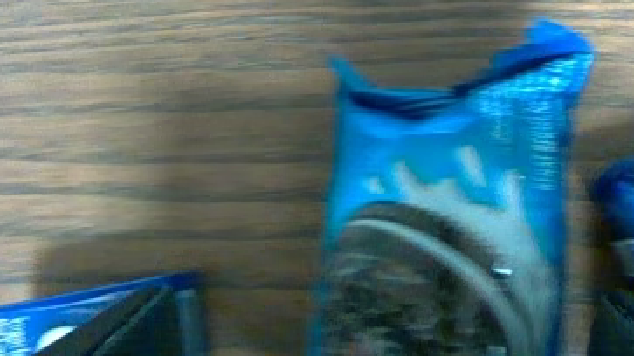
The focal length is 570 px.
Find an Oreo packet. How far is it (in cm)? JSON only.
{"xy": [434, 344], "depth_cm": 8.5}
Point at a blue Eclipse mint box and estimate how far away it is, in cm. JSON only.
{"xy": [18, 328], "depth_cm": 10.5}
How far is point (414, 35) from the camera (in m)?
0.14
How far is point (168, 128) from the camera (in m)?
0.14
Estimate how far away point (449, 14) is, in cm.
13.9
